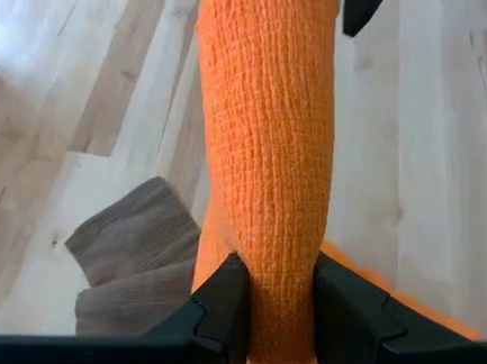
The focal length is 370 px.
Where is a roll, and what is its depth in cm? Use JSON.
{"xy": [269, 134], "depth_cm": 9.3}
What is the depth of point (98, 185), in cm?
33.5
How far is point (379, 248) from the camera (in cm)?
30.8
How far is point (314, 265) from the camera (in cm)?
9.2
